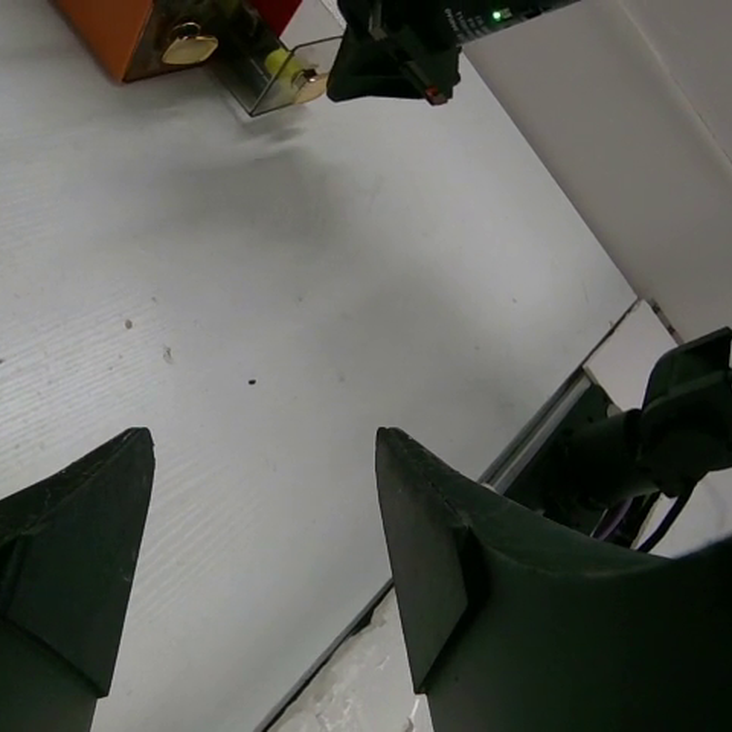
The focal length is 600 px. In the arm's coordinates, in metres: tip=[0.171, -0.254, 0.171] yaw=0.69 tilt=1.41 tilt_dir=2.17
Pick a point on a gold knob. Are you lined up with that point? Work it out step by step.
Gold knob: pixel (189, 46)
Where the gripper would land, going straight down: (96, 559)
Offset right in the image ≈ 0.000 m
Offset up in the image ≈ 0.316 m
Image right, in the arm's axes = (cos(yaw), sin(yaw)) = (cos(0.69), sin(0.69)) = (0.771, 0.637)
Image up, in the arm's axes = (-sin(yaw), cos(yaw)) = (-0.637, 0.771)
Move = offset right · image right + offset up · image up = 0.000 · (0.771, 0.637) + 0.316 · (-0.637, 0.771) = (-0.201, 0.244) m
Goal = tip + move = (0.171, -0.254) + (-0.201, 0.244) = (-0.030, -0.010) m
Distance to move = √((-0.201)² + 0.244²) = 0.316 m
Lined up (within 0.02 m)? 0.316 ≥ 0.02, so no
